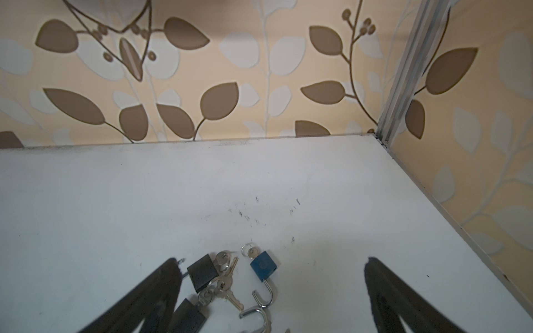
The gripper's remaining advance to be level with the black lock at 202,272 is 8 cm.
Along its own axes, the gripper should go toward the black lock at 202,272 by 8 cm to the left and 12 cm down.
